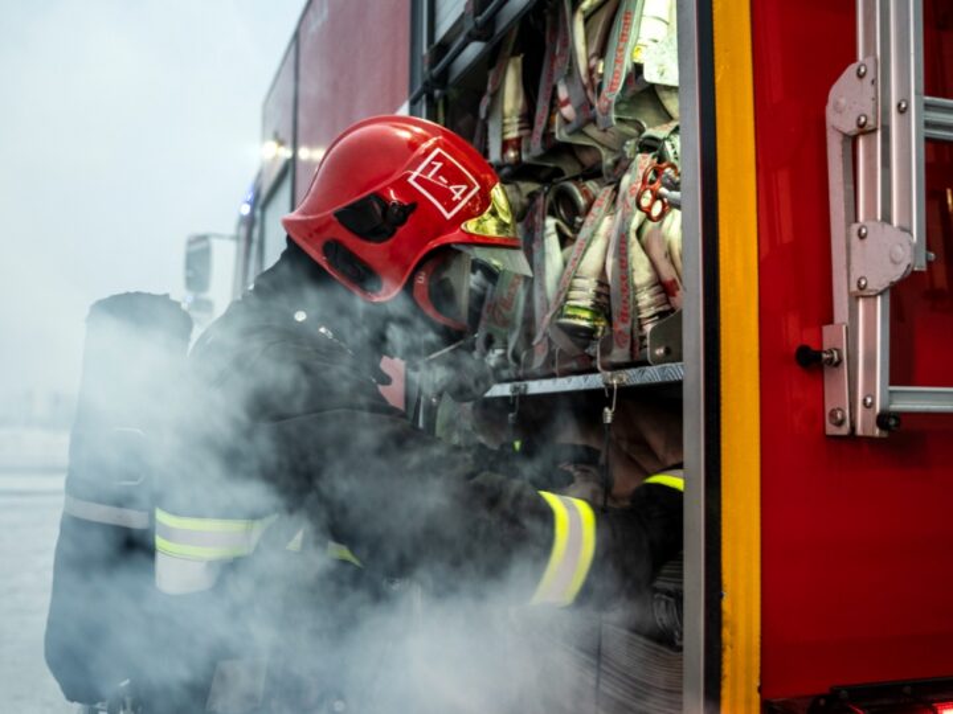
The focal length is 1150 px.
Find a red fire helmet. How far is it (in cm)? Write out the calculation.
Pixel: (401, 204)
Endpoints: (282, 220), (504, 193)
Span in the image = sqrt((504 - 282)^2 + (220 - 193)^2) = 224 px
True span: about 32.0 cm
Depth = focal length * true span / span in the image = 1150 * 32.0 / 224 = 164.3 cm
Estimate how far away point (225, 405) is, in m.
1.41
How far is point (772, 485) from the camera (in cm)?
118.6
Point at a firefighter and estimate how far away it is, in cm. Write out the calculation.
Pixel: (340, 429)
Endpoints: (256, 693), (393, 117)
Span in the image = sqrt((393 - 256)^2 + (693 - 117)^2) = 592 px
True span: about 73.1 cm
Depth = focal length * true span / span in the image = 1150 * 73.1 / 592 = 142.0 cm
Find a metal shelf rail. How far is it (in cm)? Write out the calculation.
Pixel: (594, 381)
Endpoints: (483, 397), (682, 370)
Span in the image = sqrt((682 - 483)^2 + (397 - 370)^2) = 201 px
True span: about 28.1 cm
Depth = focal length * true span / span in the image = 1150 * 28.1 / 201 = 160.8 cm
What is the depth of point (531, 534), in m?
1.33
